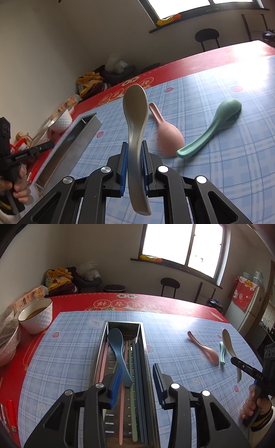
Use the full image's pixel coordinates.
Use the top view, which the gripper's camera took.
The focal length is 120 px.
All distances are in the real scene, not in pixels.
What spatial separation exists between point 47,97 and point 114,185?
106.0 cm

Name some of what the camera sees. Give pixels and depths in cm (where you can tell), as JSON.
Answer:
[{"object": "beige spoon", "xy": [136, 112], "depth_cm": 13.9}, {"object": "green spoon", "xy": [212, 132], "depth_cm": 15.0}, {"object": "tray", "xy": [70, 145]}, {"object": "pink spoon", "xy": [167, 138], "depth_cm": 17.2}]

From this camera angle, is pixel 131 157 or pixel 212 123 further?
pixel 212 123

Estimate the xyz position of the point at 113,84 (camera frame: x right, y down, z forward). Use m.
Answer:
(-0.222, -0.259, 1.119)

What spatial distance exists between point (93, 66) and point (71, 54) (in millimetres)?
336

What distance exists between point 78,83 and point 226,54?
1.189m

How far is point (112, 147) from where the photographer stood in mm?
248

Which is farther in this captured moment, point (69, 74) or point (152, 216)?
point (69, 74)

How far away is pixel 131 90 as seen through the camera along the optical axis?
0.154 metres

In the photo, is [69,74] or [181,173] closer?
[181,173]

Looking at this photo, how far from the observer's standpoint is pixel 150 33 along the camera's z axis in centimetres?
103.6

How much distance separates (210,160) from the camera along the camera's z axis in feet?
0.414

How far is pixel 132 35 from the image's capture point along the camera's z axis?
108.9cm

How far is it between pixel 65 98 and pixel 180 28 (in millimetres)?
1246

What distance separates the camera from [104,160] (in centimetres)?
22.8

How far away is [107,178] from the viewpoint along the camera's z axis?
6.8 cm

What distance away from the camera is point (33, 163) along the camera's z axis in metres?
0.449

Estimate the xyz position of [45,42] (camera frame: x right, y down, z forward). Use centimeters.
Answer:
(-90.0, -70.8, 81.3)
